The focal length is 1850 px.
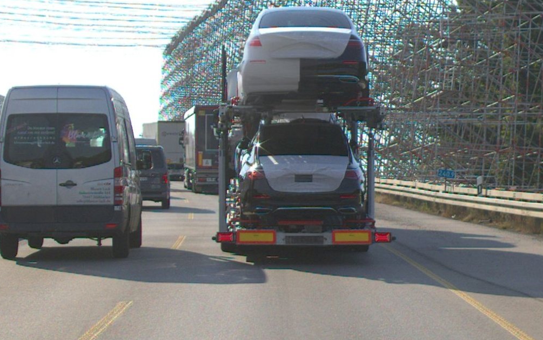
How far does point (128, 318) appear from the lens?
58.6 ft

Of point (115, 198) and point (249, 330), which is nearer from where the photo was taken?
point (249, 330)

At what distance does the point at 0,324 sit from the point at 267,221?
33.6ft

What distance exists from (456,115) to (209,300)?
51.9 m

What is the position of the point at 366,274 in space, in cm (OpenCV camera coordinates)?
(125, 137, 2450)

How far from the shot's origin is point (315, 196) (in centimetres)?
2588

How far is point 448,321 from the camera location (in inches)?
691

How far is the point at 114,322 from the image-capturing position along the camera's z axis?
17020 mm

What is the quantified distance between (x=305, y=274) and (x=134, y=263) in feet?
10.3

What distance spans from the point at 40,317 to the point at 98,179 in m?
9.33

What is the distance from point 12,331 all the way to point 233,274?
8.25 meters

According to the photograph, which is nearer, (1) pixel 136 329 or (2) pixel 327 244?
(1) pixel 136 329

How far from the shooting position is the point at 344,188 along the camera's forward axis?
2621 cm

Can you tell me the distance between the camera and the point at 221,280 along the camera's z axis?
2325 centimetres

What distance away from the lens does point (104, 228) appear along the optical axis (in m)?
27.0

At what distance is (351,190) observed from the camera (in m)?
26.2

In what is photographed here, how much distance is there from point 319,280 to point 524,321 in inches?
232

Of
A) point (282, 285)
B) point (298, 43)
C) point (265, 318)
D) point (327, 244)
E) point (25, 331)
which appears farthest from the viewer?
point (327, 244)

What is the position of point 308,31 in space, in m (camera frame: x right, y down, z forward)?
(0.52, -1.95, 26.21)

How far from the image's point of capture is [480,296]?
2078 centimetres

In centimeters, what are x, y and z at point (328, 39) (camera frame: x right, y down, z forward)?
(80, -183, 2616)

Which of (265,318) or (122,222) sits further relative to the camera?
(122,222)

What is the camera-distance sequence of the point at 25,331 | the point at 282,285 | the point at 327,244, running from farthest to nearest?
the point at 327,244 > the point at 282,285 > the point at 25,331
